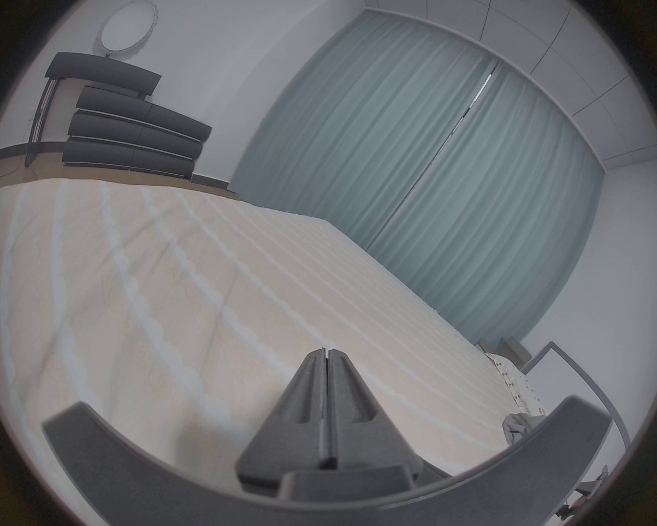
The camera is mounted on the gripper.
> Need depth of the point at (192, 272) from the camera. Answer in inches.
It's roughly 7.1 in from the lens.
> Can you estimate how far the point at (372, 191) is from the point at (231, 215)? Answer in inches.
Just about 45.7 in.
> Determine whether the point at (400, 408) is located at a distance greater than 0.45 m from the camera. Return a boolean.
False
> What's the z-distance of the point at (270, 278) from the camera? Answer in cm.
Close to 27.4 cm.
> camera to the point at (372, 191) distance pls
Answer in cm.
Roughly 128.4 cm.
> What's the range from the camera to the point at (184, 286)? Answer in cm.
Maybe 15.9 cm.
